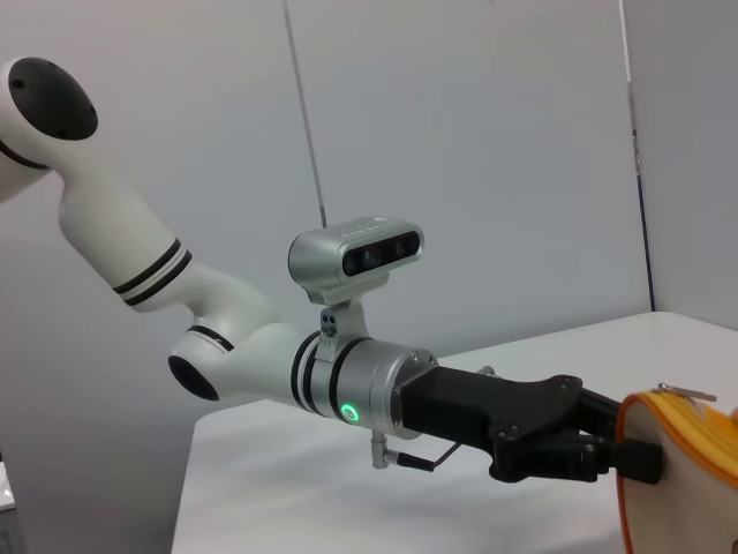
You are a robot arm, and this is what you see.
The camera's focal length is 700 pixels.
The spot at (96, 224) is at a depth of 20.3 inches.
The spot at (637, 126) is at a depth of 35.4 inches.
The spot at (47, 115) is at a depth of 19.0 inches.
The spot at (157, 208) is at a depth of 31.6 inches.
